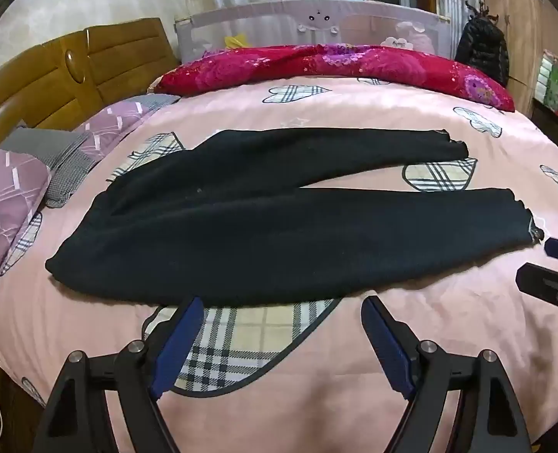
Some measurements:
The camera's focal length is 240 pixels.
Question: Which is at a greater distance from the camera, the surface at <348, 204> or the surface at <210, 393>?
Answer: The surface at <348, 204> is further.

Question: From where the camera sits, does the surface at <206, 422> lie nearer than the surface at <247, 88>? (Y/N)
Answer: Y

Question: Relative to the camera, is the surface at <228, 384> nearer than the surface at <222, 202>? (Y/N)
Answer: Y

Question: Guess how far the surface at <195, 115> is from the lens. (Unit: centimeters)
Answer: The camera is 57 cm from the surface at <195, 115>.

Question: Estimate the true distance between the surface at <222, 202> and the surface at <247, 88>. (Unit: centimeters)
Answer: They're about 63 cm apart.

